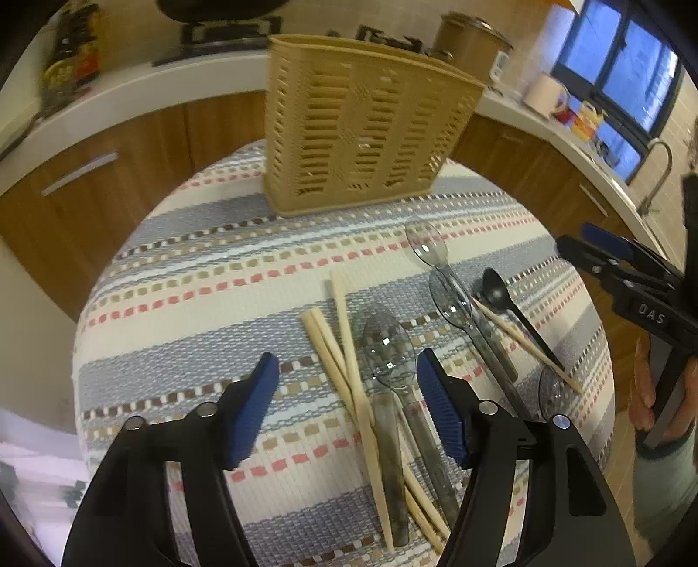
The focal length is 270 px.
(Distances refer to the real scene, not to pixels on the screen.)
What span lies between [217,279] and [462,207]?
26.1 cm

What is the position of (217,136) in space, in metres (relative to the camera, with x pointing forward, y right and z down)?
(0.297, -0.182, -0.214)

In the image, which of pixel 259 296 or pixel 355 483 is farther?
pixel 259 296

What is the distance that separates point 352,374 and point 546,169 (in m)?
1.046

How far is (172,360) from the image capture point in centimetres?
13.5

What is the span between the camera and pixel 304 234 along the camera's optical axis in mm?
208

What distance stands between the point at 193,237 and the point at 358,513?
22.3 centimetres

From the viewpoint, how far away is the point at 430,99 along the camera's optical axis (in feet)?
0.550

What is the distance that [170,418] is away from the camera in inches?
4.61

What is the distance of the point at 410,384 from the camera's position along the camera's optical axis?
15.8 centimetres

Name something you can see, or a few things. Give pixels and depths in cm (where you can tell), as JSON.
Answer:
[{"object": "window", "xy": [623, 65]}, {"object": "black spoon", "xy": [501, 296], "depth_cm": 20.7}, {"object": "striped woven cloth", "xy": [209, 279], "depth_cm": 17.0}, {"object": "tan slotted utensil basket", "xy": [361, 131], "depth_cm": 17.6}, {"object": "kitchen counter", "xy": [131, 96]}]

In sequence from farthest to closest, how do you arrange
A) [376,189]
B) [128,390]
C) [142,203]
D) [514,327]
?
[142,203], [376,189], [514,327], [128,390]

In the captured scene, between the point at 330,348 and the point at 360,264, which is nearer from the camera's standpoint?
the point at 330,348

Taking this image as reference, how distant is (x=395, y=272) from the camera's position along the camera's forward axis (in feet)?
0.673

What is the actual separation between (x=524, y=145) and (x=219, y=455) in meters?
1.015

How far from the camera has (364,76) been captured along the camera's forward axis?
133 mm

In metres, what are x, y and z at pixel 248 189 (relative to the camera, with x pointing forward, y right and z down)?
(0.226, -0.093, -0.093)

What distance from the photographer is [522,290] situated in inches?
8.96
